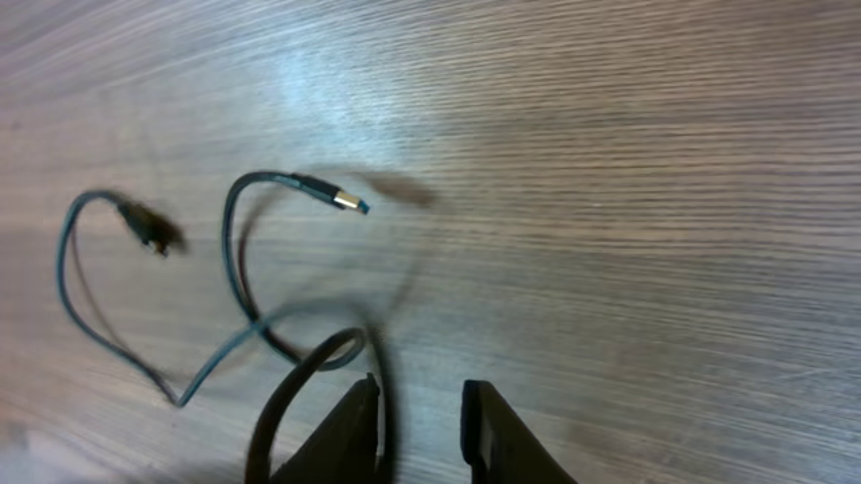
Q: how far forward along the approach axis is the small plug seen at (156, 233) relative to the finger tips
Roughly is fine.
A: approximately 20 centimetres
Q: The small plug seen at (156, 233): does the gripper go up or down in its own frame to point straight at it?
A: down
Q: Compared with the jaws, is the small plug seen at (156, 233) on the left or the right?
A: left
